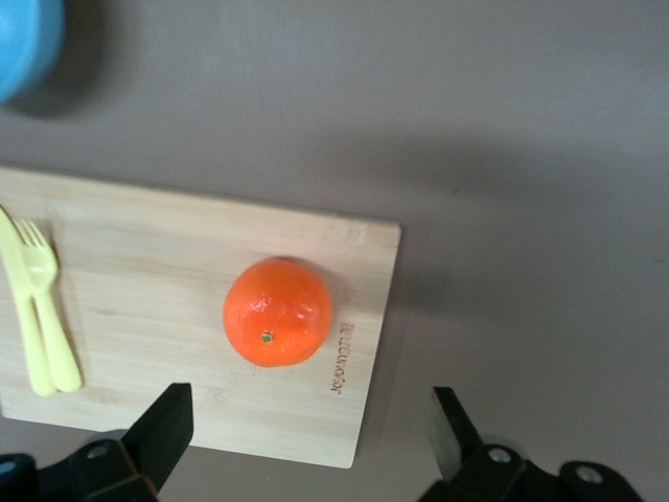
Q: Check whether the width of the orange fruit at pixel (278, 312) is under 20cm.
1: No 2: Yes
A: 2
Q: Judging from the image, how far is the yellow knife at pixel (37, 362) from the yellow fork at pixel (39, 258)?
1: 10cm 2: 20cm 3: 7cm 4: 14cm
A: 1
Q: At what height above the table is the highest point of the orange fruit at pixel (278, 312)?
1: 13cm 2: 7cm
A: 2
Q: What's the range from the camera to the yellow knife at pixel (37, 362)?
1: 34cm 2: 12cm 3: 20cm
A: 1
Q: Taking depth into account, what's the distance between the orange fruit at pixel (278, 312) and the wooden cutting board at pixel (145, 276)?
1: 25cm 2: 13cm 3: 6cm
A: 2
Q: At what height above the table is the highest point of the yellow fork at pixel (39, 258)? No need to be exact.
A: 2cm.
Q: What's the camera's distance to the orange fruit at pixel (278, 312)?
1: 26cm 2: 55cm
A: 1
